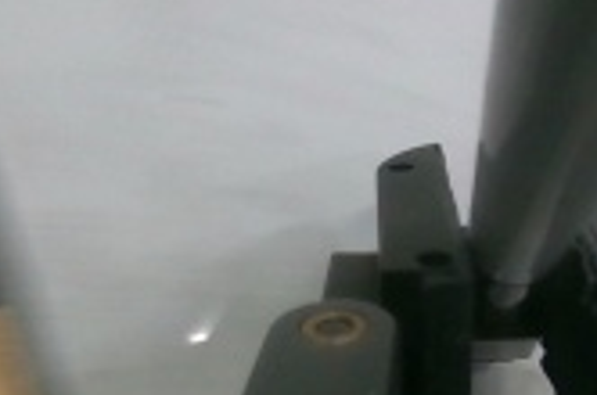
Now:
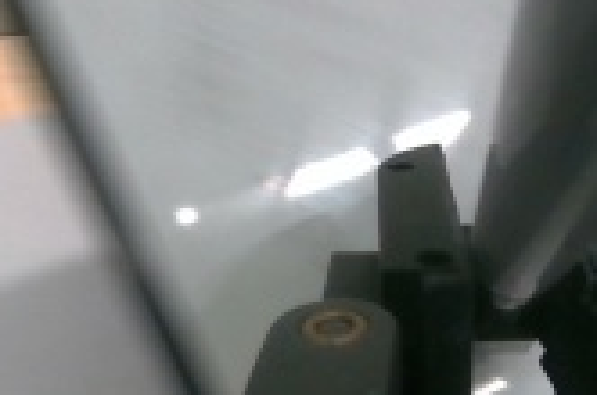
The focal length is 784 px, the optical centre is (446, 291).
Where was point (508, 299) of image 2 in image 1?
on the gripper
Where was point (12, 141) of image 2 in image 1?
out of view
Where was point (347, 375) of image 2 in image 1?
on the gripper
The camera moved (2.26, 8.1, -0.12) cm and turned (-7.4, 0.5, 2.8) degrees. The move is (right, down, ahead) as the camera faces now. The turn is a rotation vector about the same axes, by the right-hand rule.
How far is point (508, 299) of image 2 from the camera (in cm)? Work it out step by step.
In image 1: it moves with the camera, so can't triangulate
Depth: about 9.7 cm
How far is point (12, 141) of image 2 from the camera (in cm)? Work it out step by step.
In image 1: out of view, so can't triangulate
Depth: about 27.4 cm
